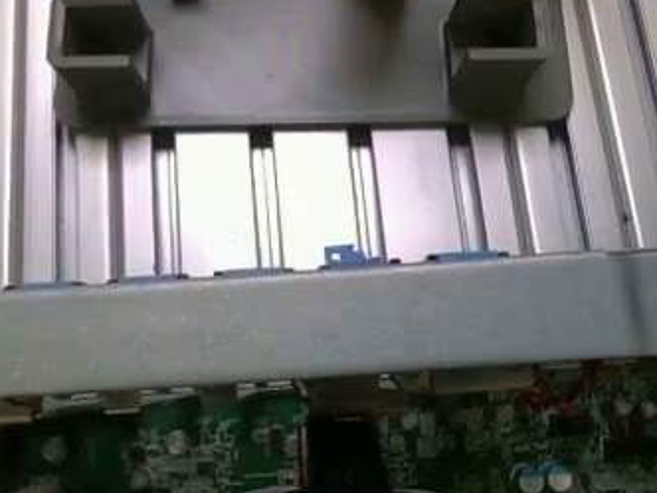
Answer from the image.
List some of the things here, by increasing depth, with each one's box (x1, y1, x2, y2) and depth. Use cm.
- gray metal bar: [372, 129, 463, 261], 30.3 cm
- gray metal bar: [273, 131, 360, 269], 30.6 cm
- gray metal bar: [176, 133, 257, 275], 30.7 cm
- gray metal bar: [471, 127, 522, 255], 30.9 cm

